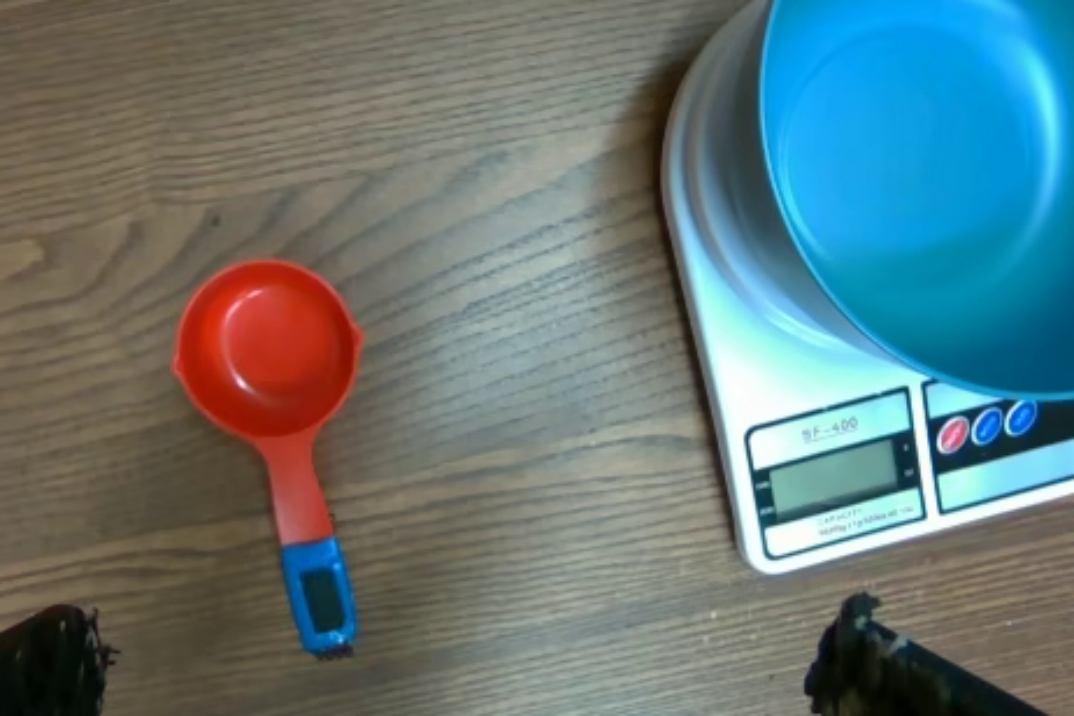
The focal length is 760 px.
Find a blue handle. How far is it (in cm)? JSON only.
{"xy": [314, 568], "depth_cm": 28.4}
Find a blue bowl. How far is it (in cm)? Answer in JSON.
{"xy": [986, 89], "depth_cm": 26.7}
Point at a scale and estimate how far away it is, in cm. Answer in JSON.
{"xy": [877, 459], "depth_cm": 29.3}
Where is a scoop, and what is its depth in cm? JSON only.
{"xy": [268, 331], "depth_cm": 28.9}
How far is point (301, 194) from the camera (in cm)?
29.7
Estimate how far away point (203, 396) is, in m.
0.272
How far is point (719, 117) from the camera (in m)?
0.260
